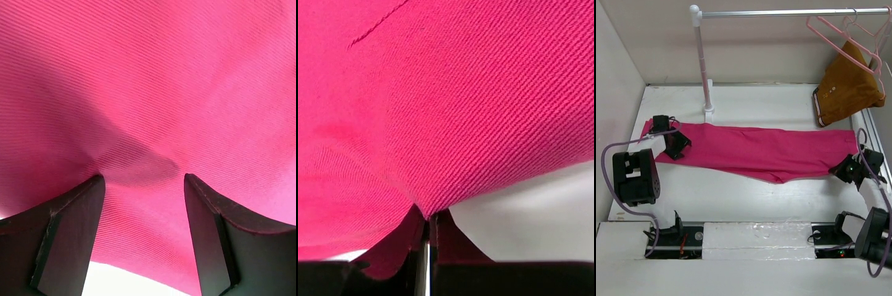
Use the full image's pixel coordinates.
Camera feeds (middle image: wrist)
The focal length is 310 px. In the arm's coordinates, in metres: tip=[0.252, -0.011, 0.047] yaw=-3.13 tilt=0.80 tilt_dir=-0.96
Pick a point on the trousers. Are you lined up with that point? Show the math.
Trousers: pixel (426, 91)
Spot straight below the gripper: (432, 204)
Offset right in the picture ≈ 0.005 m
Offset up in the picture ≈ 0.052 m
Picture right, in the arm's axes = (cos(yaw), sin(yaw)) = (cos(-3.13), sin(-3.13)) = (-1.000, -0.012)
Picture up, in the arm's axes = (-sin(yaw), cos(yaw)) = (0.012, -1.000)
Move = offset right × picture right + offset up × picture up = 0.005 × (-1.000, -0.012) + 0.052 × (0.012, -1.000) = (-0.004, -0.052) m
Target = tip + move = (0.252, -0.011) + (-0.004, -0.052) = (0.248, -0.063) m
Distance to move = √((-0.004)² + (-0.052)²) = 0.052 m
Lined up (within 0.02 m)? 0.052 ≥ 0.02, so no
